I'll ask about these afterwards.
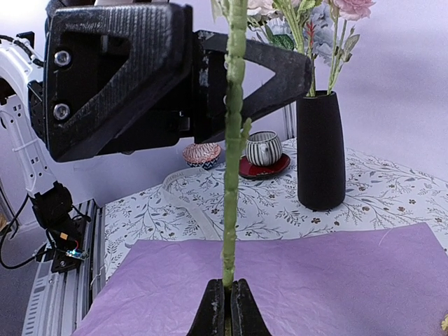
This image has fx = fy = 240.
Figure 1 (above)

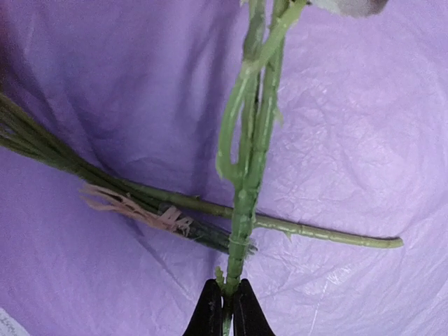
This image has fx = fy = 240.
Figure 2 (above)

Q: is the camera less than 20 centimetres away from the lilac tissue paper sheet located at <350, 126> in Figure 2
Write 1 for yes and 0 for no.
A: 1
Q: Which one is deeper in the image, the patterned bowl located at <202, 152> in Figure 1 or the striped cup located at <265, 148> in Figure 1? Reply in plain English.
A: The patterned bowl is the farther one.
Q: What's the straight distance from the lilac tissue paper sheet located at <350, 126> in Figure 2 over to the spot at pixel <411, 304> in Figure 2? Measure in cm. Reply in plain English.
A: It comes to 16.1 centimetres.
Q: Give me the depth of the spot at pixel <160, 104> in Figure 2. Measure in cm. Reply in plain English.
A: The depth is 8.9 centimetres.
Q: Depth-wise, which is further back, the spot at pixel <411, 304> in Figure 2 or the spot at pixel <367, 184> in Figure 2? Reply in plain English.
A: It's the spot at pixel <411, 304> in Figure 2.
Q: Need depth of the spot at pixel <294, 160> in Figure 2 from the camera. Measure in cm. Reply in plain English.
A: Its depth is about 9.5 centimetres.
